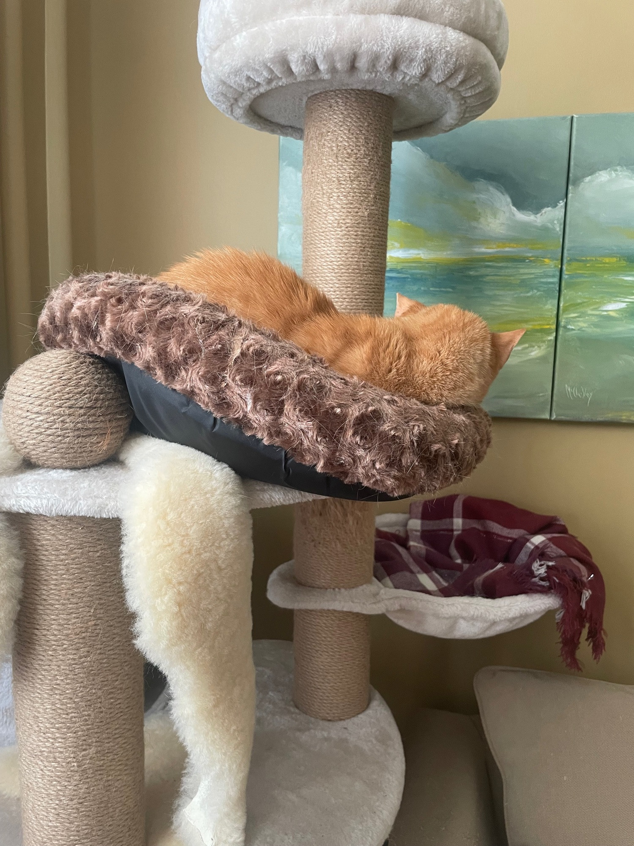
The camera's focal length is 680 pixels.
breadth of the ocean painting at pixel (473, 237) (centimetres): 55.5
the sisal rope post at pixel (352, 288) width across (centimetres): 11.0
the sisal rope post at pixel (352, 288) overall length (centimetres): 84.1
